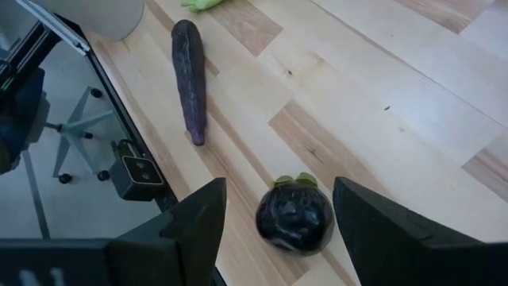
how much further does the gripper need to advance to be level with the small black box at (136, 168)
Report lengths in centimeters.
17.1
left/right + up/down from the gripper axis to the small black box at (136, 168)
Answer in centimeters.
left: 15.0, down: 7.6
